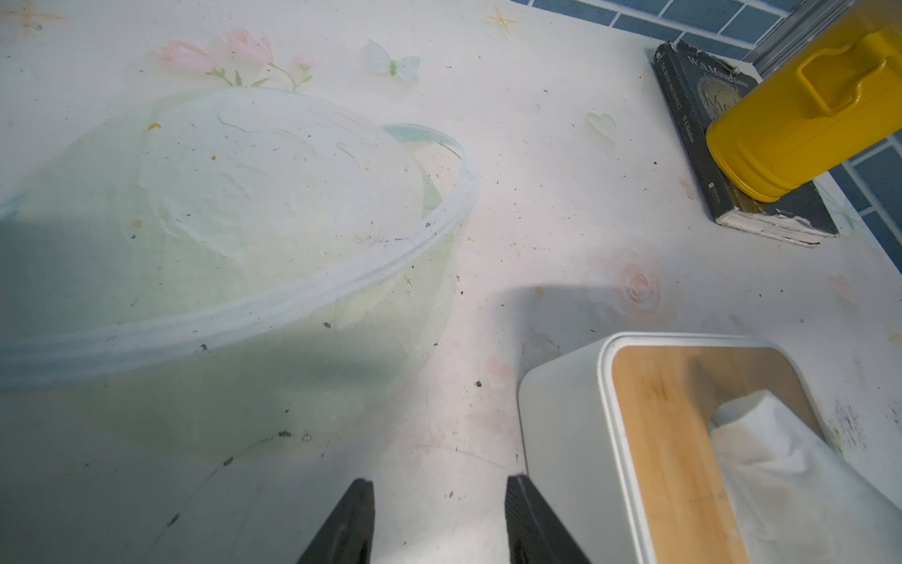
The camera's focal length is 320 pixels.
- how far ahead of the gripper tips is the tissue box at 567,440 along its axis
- I'd say 0.029 metres.
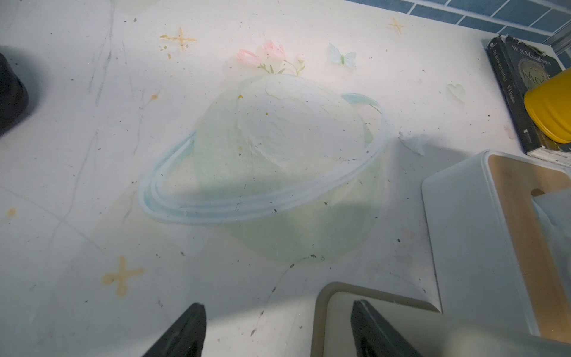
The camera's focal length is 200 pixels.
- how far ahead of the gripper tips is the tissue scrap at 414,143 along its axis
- I'd say 0.183 metres.
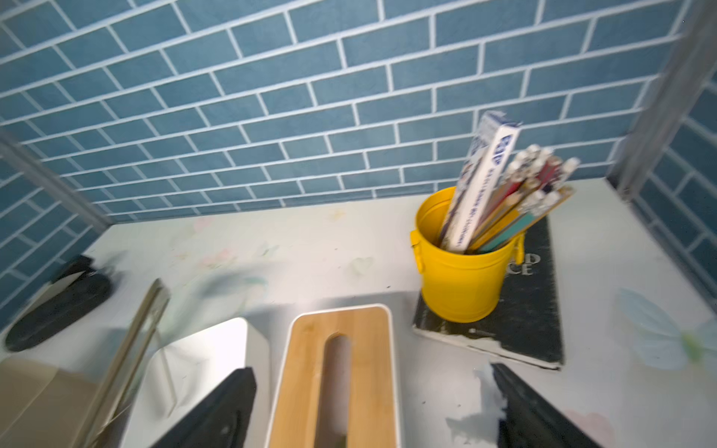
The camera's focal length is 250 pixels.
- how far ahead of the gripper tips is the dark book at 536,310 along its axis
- I'd say 0.156 metres.
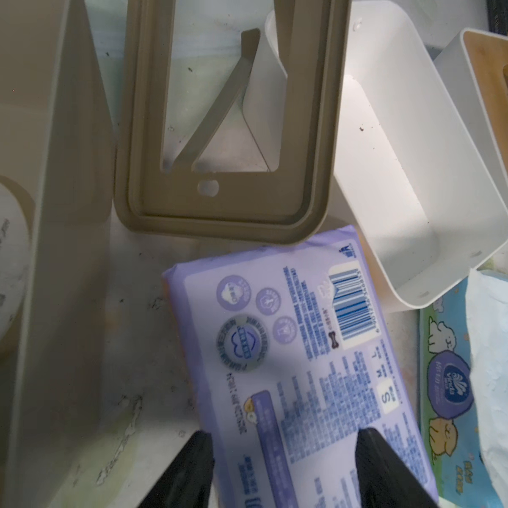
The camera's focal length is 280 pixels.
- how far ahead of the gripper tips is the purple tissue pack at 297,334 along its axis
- I'd say 0.030 metres.
